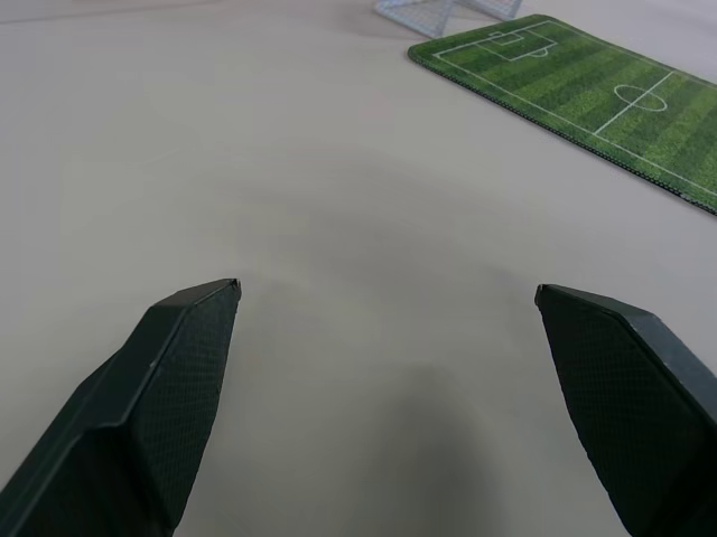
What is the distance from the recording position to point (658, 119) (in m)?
0.25

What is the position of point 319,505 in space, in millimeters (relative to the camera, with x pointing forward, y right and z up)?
(88, -8, -48)

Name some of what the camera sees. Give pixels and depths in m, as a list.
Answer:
- mat [583, 88]: 0.268 m

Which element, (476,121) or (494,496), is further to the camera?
(476,121)

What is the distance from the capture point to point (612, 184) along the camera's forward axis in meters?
0.20

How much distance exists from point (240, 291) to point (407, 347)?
4.6cm

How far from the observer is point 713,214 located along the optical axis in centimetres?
19.4

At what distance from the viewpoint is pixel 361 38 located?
273mm

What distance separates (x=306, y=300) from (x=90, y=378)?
68 mm

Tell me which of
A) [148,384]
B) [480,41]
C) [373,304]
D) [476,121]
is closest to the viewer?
[148,384]

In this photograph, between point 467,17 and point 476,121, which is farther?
point 467,17

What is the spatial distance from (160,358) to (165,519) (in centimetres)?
2.4

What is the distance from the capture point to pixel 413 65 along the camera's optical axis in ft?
0.84

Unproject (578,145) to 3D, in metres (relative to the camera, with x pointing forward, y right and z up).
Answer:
(0.219, 0.111, 0.063)

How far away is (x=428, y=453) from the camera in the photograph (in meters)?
0.10

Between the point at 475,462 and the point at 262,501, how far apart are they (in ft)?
0.15

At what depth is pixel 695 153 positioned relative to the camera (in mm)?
229

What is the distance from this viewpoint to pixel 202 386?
2.99 inches
